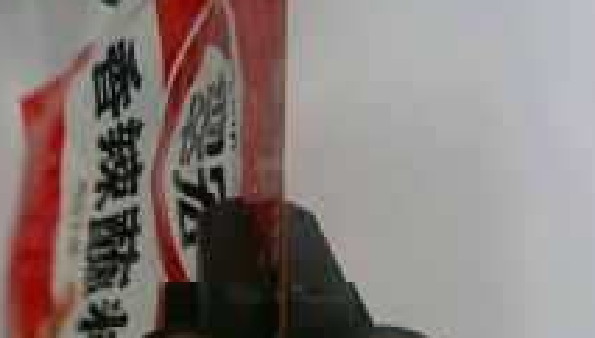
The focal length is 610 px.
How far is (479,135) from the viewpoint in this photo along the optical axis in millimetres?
322

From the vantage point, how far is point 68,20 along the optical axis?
29.5 centimetres

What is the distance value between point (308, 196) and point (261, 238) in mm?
191

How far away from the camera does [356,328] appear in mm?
80

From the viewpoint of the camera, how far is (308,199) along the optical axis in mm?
292

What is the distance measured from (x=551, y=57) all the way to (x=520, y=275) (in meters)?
0.119

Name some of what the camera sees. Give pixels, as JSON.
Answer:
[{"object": "bag", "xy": [127, 216]}]

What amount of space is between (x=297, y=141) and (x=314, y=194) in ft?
0.091

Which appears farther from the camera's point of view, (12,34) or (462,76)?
(462,76)

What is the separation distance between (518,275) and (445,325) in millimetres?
45

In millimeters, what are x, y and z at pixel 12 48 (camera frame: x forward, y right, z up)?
(285, -139, 60)

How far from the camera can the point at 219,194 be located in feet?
0.493

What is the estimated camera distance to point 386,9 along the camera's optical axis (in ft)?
1.101

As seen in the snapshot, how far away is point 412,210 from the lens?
30.2 centimetres

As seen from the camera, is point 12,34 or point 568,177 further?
point 568,177

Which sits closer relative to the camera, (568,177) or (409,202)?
(409,202)

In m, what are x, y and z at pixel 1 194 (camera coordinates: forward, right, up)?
(0.262, -0.136, -0.011)

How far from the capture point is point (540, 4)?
356 mm
